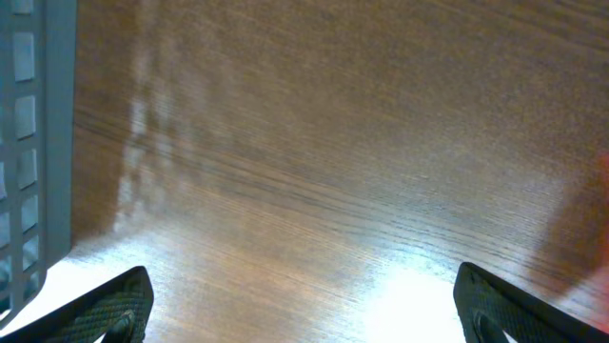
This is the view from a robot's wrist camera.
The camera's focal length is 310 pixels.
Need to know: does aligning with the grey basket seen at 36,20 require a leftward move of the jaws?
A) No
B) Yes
B
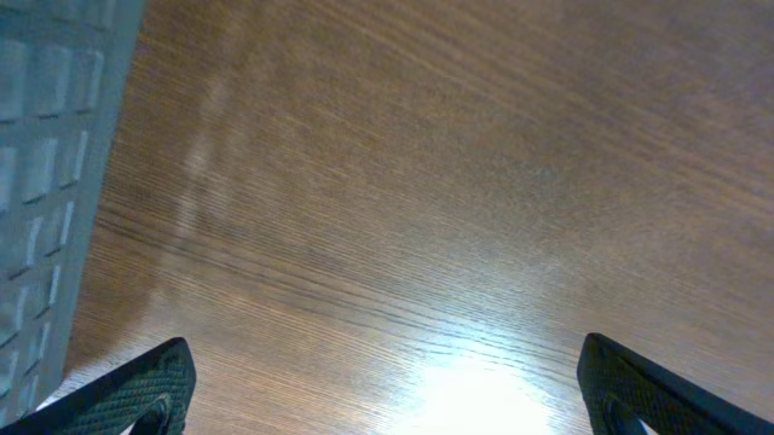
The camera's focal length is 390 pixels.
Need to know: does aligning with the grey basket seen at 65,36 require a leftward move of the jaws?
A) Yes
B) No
A
